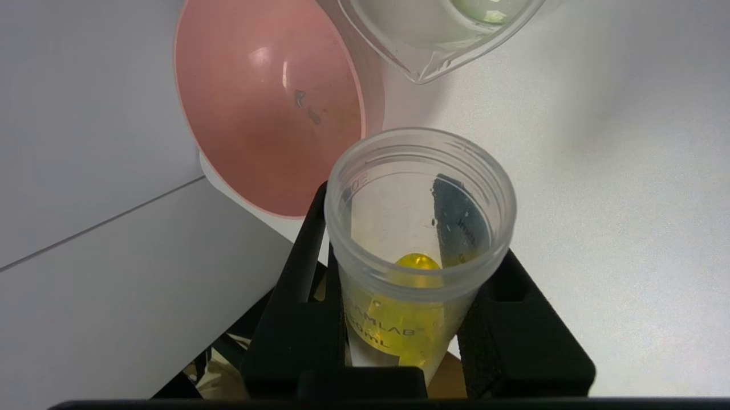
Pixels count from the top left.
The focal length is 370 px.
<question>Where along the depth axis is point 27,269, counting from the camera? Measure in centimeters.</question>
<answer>29 cm</answer>
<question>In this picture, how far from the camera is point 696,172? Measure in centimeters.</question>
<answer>19 cm</answer>
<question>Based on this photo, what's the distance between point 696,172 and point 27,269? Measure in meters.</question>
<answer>0.46 m</answer>
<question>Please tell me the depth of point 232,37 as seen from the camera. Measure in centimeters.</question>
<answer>25 cm</answer>
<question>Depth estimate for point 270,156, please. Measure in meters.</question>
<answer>0.29 m</answer>
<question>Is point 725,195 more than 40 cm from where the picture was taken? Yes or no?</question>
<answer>no</answer>
